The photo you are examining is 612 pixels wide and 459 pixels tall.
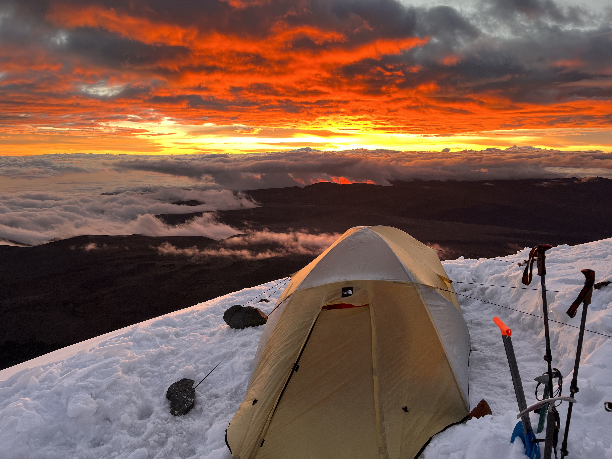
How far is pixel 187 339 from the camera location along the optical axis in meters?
8.99

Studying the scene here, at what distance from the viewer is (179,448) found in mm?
5617

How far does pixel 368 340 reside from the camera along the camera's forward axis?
19.0 ft

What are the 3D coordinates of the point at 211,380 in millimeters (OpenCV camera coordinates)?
(-2118, 3372, 7312)

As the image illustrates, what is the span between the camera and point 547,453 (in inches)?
120

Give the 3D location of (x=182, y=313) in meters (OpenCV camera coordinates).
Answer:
(-4.11, 2.78, 10.88)

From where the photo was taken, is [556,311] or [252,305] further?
[252,305]

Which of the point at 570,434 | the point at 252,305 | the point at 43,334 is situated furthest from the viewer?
the point at 43,334

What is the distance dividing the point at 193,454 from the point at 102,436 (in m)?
1.74

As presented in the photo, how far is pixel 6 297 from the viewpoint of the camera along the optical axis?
66.6 metres

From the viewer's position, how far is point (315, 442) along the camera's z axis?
16.0 feet

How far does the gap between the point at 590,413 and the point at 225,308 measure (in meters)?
9.42

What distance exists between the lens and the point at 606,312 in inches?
235

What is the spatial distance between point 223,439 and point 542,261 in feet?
17.9

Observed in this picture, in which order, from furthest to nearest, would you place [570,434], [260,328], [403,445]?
[260,328] → [403,445] → [570,434]

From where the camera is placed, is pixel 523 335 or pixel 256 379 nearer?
pixel 256 379

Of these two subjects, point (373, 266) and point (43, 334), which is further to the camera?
point (43, 334)

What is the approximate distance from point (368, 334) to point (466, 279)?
6.42 meters

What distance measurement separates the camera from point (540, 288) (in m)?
7.71

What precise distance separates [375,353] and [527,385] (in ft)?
9.47

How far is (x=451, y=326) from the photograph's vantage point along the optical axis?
668cm

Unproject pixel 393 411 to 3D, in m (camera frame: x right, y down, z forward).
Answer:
(1.35, 2.80, 5.03)

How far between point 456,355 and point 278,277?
206 ft
